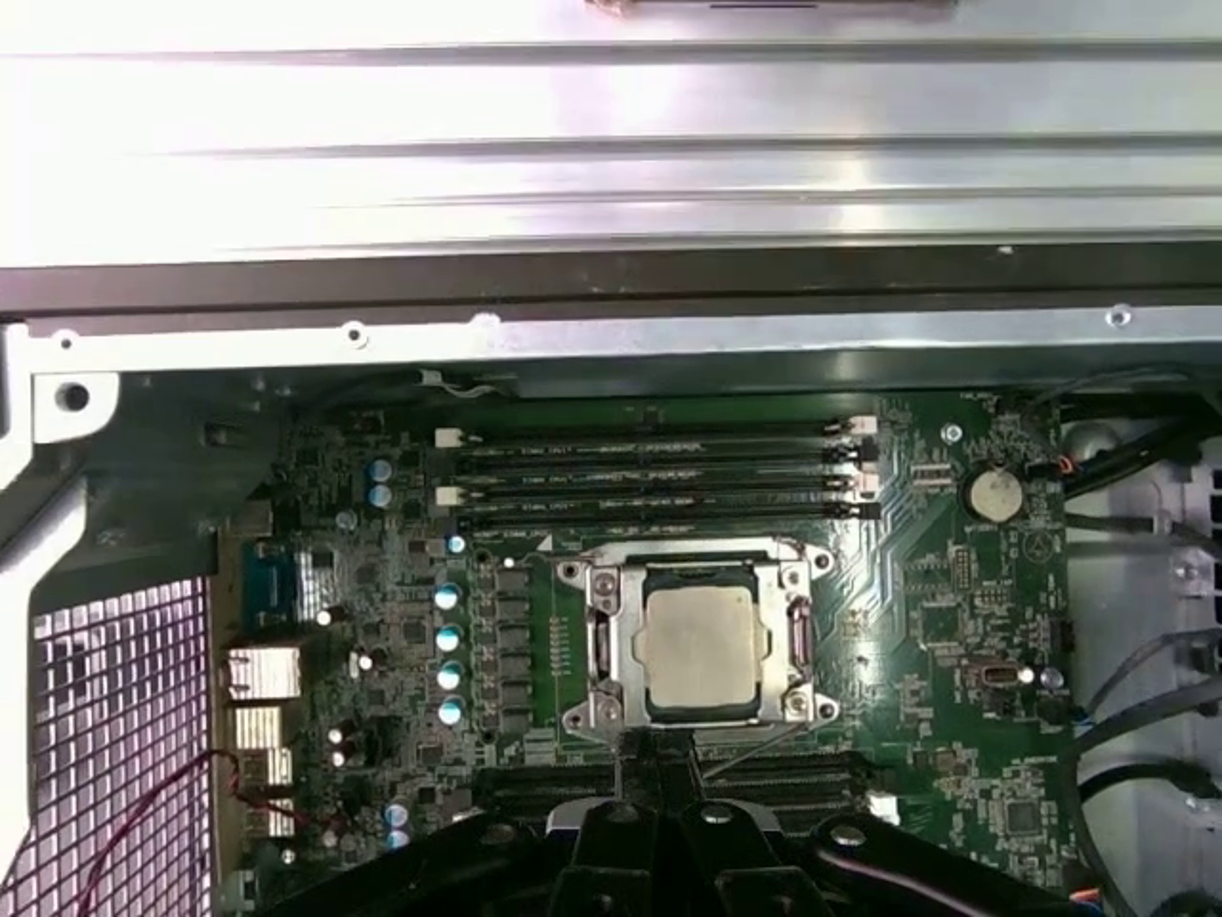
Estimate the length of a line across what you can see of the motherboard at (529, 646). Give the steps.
Real size ≈ 30.1 cm
Opposite edges: (227, 652), (1071, 636)
Size in the image = sqrt((1071 - 227)^2 + (652 - 636)^2) = 844 px
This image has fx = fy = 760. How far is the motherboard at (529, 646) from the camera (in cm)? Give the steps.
Distance = focal length * real size / size in the image = 760 * 30.1 / 844 = 27.1 cm
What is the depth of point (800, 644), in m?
0.277
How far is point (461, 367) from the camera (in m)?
0.149
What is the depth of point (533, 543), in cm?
28.1
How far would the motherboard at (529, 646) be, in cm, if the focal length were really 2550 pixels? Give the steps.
Distance = focal length * real size / size in the image = 2550 * 30.1 / 844 = 90.9 cm
